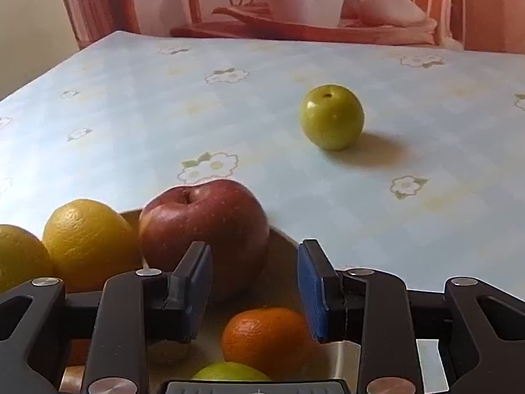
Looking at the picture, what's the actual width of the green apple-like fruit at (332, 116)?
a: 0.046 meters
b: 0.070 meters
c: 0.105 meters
a
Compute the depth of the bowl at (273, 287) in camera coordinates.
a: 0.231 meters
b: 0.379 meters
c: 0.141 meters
a
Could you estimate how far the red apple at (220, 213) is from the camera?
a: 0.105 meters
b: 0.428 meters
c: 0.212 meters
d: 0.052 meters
c
